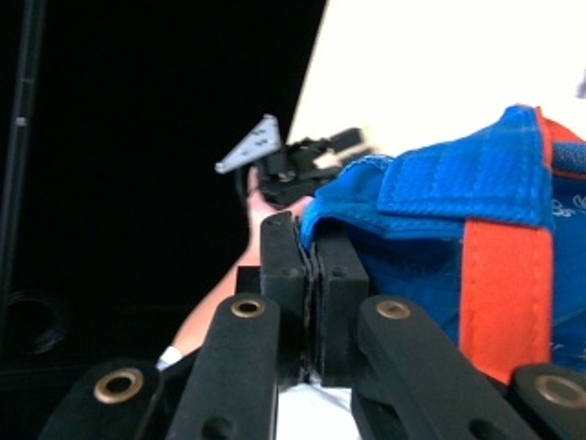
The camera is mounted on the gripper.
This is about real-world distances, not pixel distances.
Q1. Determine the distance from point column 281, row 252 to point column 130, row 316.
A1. 1.41 m

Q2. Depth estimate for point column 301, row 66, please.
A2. 1.29 m

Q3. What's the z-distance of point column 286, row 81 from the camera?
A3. 1.28 m

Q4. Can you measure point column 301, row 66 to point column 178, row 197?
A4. 0.58 m

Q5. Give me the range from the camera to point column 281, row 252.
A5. 0.09 m

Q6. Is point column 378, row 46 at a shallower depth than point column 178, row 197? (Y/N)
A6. Y

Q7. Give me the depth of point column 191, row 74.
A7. 1.13 m

